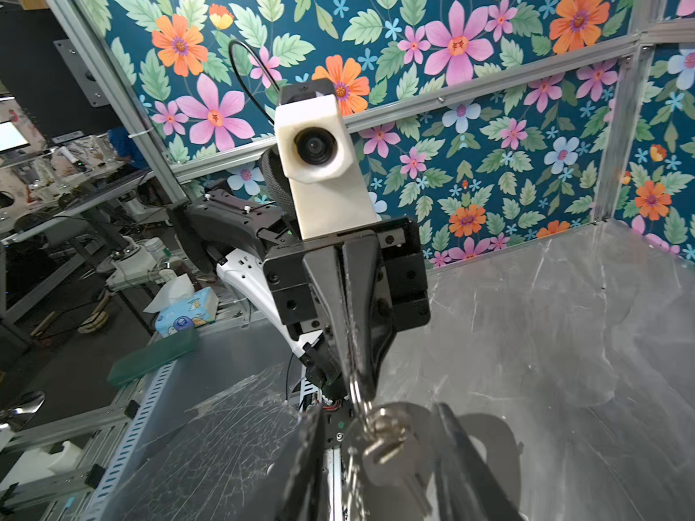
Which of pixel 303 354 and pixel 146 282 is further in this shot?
pixel 146 282

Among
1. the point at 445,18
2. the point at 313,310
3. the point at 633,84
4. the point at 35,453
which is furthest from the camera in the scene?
the point at 35,453

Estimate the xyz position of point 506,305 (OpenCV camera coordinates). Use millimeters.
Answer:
(349, 92, 610)

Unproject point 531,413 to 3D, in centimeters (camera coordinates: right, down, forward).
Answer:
(29.4, 22.8, 44.4)

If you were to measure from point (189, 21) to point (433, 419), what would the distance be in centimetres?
69.4

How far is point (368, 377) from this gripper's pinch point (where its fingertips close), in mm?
25

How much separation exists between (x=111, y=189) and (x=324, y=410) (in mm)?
716

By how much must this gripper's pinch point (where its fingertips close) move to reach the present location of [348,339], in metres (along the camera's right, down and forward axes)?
(-0.007, -0.015, 0.035)

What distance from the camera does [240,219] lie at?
367 millimetres

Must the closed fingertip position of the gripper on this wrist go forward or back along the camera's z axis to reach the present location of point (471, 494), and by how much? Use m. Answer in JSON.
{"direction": "back", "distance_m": 0.036}

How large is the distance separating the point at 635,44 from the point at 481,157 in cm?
35.7

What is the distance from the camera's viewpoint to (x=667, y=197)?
575 millimetres

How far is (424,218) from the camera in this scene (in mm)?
765

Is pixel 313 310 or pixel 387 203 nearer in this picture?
pixel 313 310

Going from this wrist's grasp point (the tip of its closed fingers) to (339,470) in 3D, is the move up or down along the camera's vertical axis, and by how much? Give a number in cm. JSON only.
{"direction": "down", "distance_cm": 22.0}

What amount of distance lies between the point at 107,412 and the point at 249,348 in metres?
0.303

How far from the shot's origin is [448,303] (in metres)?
0.665

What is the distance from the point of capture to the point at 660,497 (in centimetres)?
32.9

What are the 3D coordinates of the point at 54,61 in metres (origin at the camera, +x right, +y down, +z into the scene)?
(-0.571, -0.366, 0.628)

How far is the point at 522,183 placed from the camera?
71.9 cm

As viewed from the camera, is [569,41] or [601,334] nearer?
[601,334]

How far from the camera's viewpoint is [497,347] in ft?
1.784

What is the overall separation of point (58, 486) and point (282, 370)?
421 millimetres

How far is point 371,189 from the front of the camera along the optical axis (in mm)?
718

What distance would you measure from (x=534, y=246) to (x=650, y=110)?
14.10 inches

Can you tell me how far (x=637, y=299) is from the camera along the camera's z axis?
52.2 cm

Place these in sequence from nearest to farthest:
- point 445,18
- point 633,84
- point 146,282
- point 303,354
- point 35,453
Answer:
1. point 303,354
2. point 445,18
3. point 633,84
4. point 35,453
5. point 146,282
